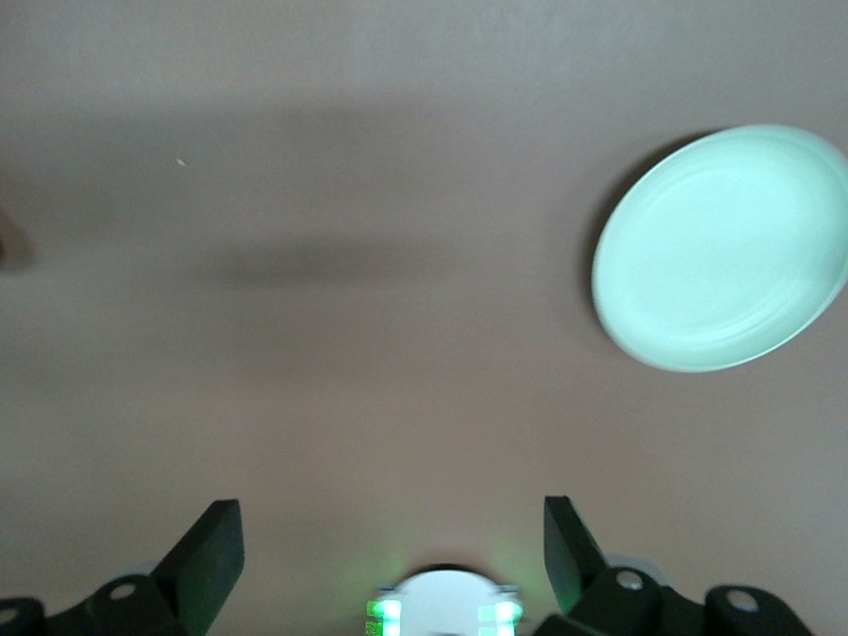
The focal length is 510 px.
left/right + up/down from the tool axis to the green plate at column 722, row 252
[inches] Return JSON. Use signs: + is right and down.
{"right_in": 11.2, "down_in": -3.4}
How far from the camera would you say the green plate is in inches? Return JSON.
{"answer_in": 18.3}
